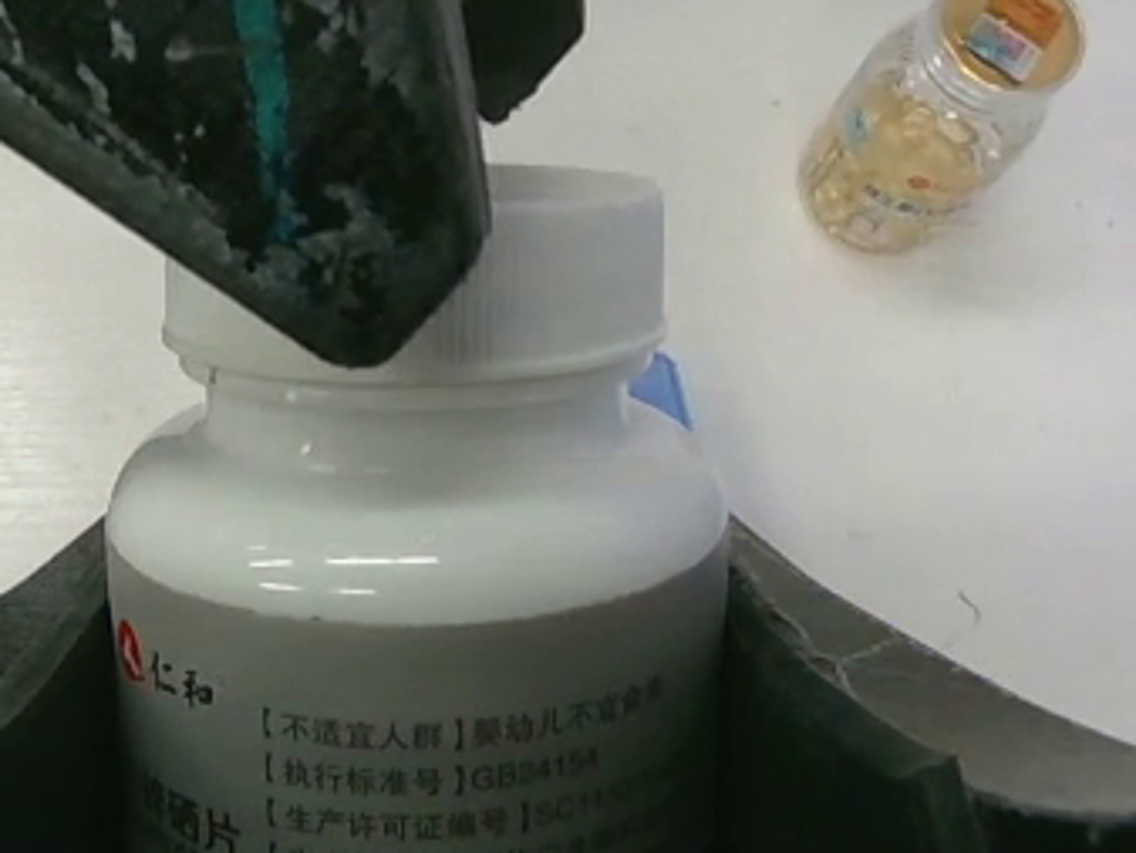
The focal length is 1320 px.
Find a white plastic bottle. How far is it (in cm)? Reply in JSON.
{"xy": [423, 584], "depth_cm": 8.6}
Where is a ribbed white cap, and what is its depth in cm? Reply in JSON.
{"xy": [564, 291], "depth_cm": 8.9}
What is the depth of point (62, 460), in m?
0.372
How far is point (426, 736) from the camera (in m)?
0.088
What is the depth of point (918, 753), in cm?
7.3
